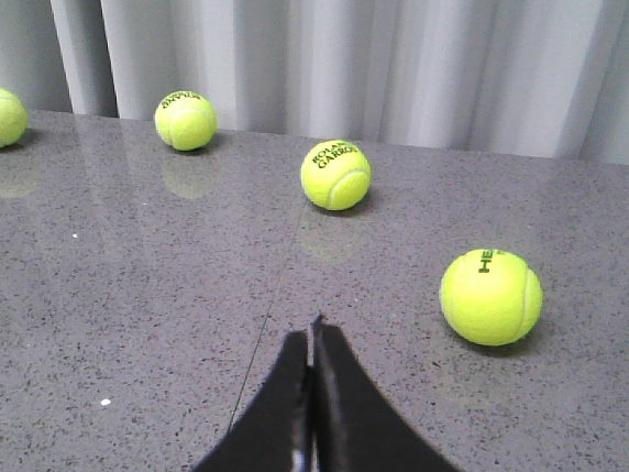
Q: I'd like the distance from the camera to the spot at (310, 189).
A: 50.8 cm
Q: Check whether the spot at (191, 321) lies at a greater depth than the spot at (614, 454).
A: yes
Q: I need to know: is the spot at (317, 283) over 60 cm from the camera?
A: no
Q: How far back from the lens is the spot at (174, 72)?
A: 70.4 cm
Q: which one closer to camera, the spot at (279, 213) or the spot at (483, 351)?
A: the spot at (483, 351)
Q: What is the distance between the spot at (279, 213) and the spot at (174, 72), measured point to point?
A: 30.4 cm
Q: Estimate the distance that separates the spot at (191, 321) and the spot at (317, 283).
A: 10.4 cm
